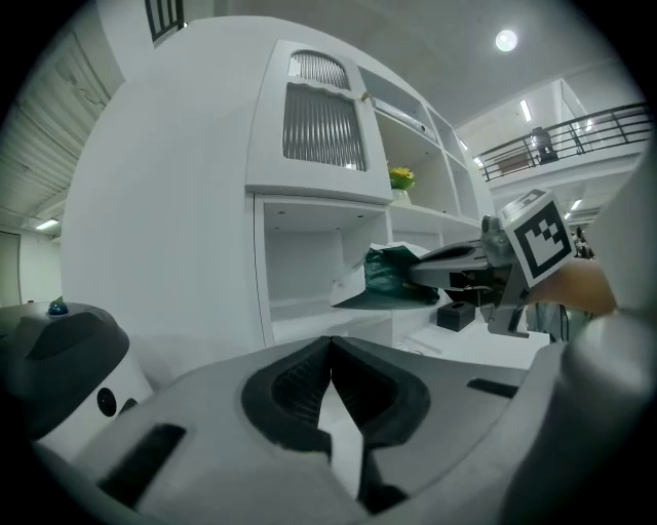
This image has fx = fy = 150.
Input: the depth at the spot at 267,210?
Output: 27.0cm
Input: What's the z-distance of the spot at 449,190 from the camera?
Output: 50.1cm
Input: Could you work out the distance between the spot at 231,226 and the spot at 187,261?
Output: 17.8cm
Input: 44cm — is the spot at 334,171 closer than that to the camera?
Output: Yes
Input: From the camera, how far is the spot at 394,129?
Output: 41.2cm
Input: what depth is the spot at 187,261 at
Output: 37.2cm
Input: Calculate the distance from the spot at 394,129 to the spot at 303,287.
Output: 62.6cm
